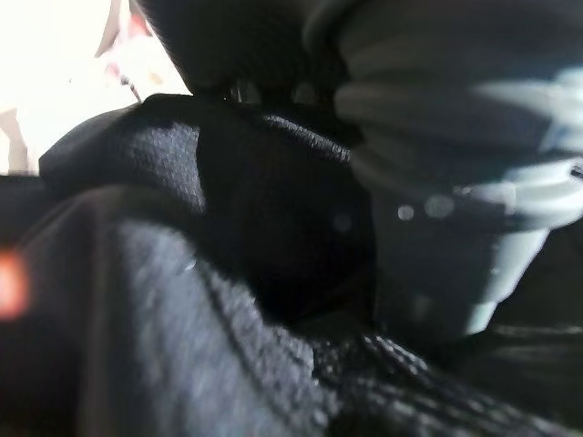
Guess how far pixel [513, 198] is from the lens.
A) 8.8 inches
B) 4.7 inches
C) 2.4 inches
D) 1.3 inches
C
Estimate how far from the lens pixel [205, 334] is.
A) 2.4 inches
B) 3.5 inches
A
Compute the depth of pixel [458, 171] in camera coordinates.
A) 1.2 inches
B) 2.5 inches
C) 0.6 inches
B
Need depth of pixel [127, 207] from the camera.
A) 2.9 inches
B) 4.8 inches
A
